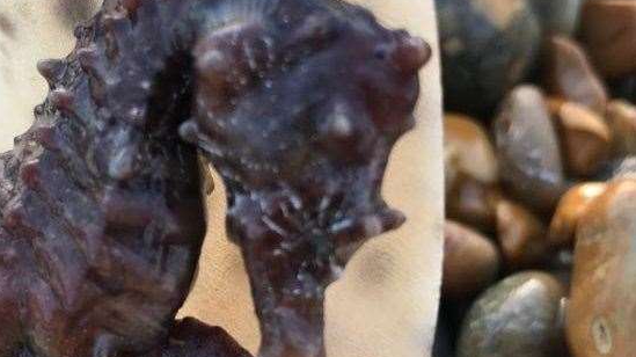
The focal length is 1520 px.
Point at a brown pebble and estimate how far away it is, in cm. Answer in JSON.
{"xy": [528, 150], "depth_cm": 20.5}
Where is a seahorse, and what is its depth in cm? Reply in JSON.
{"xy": [138, 255], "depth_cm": 13.8}
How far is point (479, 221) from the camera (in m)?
0.20
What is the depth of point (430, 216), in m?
0.15
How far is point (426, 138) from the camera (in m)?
0.15
